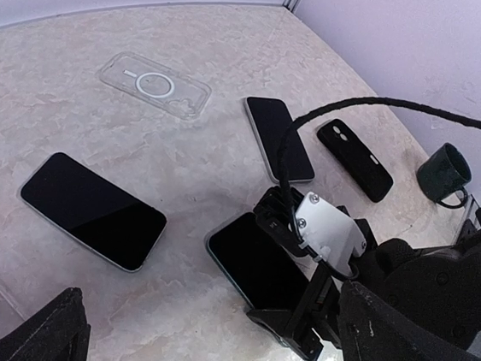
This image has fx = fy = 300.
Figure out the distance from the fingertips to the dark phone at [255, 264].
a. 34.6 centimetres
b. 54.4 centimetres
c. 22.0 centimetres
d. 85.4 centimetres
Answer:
c
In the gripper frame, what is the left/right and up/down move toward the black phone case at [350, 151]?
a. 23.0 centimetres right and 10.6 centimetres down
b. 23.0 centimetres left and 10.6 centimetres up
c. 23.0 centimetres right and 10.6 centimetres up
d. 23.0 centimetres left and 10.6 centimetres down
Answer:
a
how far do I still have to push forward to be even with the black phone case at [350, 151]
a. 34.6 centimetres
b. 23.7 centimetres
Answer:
a
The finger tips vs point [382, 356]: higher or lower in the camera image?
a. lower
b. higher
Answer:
b
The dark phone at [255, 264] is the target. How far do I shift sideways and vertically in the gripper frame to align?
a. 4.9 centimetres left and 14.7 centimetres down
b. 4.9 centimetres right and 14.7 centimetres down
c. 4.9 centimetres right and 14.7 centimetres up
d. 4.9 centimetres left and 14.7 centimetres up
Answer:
b
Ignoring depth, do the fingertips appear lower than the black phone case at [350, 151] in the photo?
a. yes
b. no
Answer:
a
